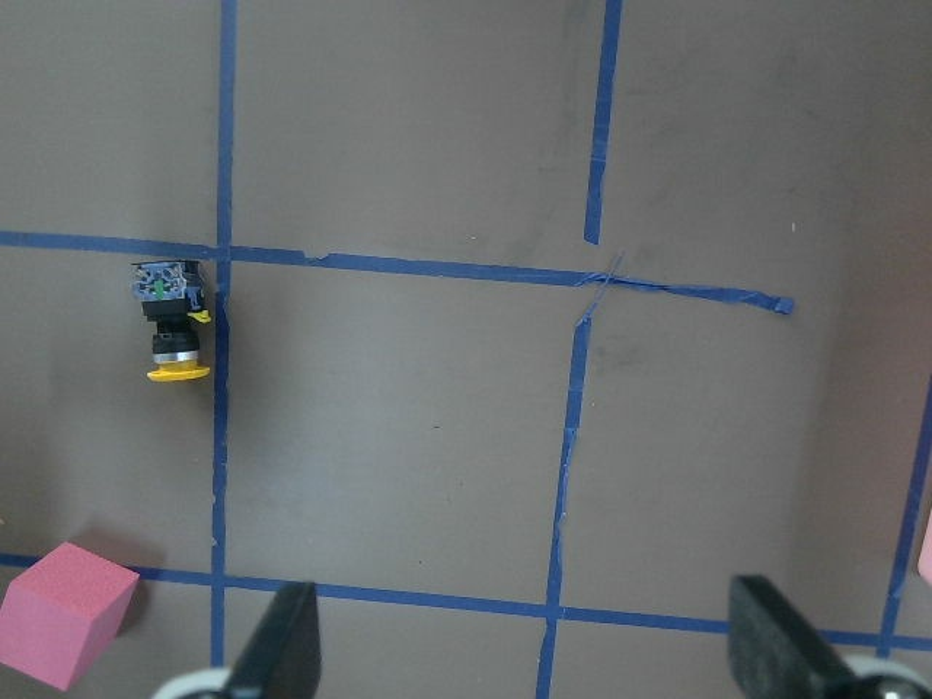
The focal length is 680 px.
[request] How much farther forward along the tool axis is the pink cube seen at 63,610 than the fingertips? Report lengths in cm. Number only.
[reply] 25.9
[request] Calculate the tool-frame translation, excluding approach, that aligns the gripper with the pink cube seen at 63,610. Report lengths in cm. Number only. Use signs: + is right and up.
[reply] (-27.6, -13.8)
